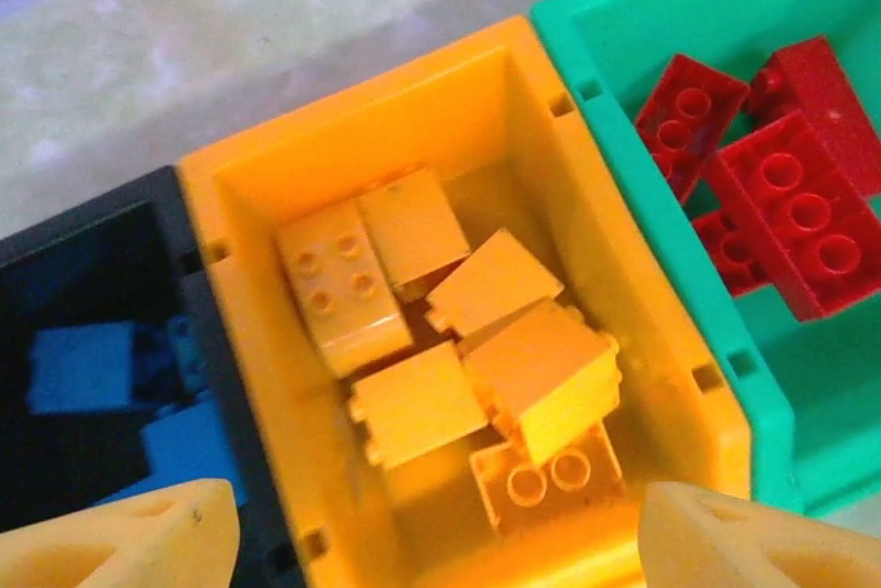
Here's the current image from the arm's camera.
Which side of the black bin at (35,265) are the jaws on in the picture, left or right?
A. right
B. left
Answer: A. right
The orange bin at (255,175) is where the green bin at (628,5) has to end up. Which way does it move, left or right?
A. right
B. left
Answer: B. left
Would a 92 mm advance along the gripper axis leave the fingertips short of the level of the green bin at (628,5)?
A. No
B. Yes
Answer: B. Yes
